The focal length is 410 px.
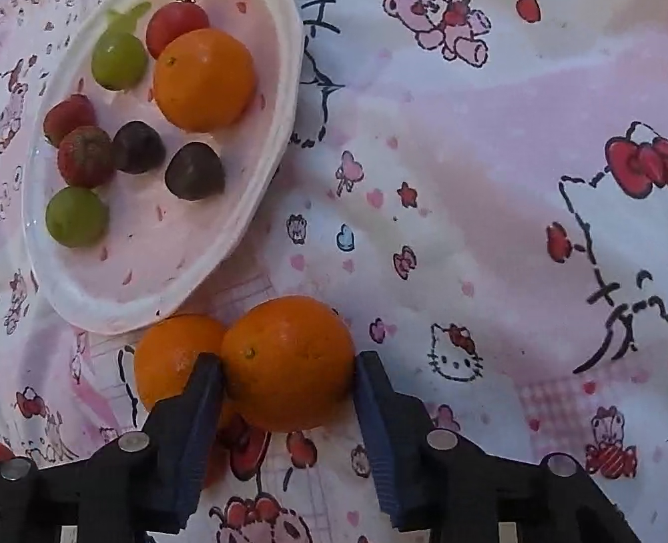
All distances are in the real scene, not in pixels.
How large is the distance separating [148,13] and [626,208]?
0.240 metres

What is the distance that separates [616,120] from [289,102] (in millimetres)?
99

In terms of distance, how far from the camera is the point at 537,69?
10.4 centimetres

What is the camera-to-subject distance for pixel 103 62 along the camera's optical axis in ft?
0.577

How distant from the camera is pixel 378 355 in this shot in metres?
0.116

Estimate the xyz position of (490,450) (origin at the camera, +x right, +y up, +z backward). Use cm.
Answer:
(4.4, -4.9, -10.1)

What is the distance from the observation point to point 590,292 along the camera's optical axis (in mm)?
84

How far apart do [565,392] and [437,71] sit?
0.103 meters

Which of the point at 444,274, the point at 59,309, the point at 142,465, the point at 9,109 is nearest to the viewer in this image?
the point at 142,465

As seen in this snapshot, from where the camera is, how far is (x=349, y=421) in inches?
4.96

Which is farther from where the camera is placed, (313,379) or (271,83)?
(271,83)

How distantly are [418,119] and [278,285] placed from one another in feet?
0.237

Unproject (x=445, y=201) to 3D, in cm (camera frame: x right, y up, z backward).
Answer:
(3.0, 1.9, -10.7)

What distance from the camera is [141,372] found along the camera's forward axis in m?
0.130

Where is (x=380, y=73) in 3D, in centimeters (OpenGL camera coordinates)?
(1.7, 6.8, -13.0)

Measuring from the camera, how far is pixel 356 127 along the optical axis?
0.121 m

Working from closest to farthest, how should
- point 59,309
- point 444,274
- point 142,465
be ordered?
point 142,465 → point 444,274 → point 59,309

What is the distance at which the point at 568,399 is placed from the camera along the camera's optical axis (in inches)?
3.46

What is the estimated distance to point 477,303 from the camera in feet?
0.342

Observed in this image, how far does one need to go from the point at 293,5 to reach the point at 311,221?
7.9cm

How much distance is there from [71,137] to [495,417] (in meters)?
0.223

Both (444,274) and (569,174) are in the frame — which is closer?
(569,174)

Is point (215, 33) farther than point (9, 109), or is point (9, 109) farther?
point (9, 109)
